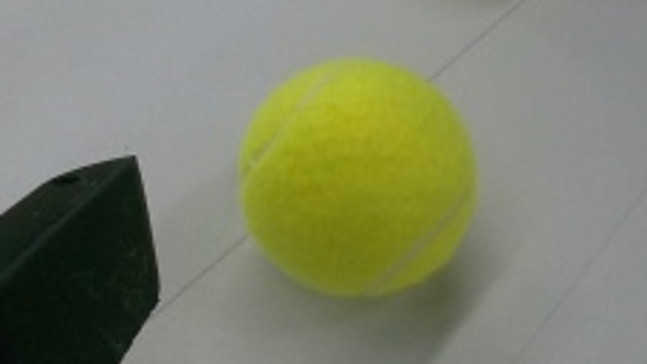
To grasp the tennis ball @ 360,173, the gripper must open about 60 millimetres.
